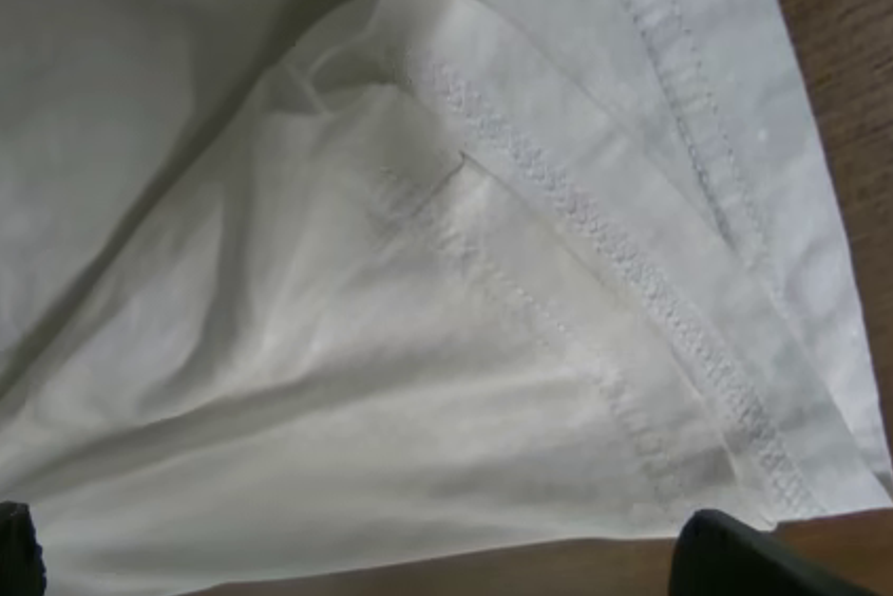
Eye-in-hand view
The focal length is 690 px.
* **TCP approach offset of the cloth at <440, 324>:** 79 millimetres
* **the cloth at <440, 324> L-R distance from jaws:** Right: 20 millimetres
